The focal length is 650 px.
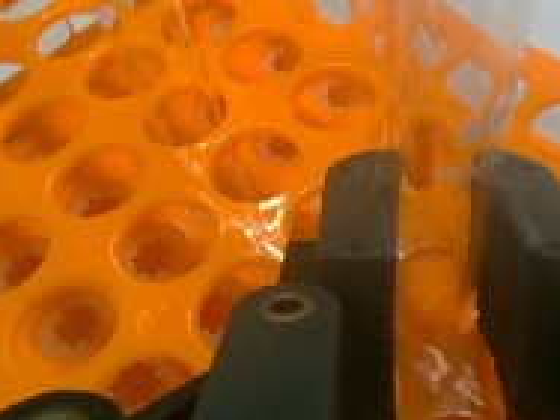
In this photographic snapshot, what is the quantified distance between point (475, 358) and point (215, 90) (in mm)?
84

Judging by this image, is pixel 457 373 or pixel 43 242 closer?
pixel 457 373

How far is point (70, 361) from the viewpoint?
0.12 metres

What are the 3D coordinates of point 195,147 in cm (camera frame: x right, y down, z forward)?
(-1.7, -1.3, 13.6)

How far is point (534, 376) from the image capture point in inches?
2.97

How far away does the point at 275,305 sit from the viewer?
0.250 feet

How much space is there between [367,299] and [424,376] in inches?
0.75

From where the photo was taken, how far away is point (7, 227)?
0.440 ft

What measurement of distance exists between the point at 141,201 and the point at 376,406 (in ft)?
0.22

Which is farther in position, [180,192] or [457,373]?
[180,192]

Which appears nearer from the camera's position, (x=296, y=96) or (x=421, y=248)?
(x=421, y=248)

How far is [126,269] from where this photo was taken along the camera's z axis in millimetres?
123

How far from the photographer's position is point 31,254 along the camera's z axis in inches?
5.34

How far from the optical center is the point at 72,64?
0.517ft

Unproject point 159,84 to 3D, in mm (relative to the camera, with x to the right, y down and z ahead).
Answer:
(-25, -27, 145)

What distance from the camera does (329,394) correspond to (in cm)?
6.0
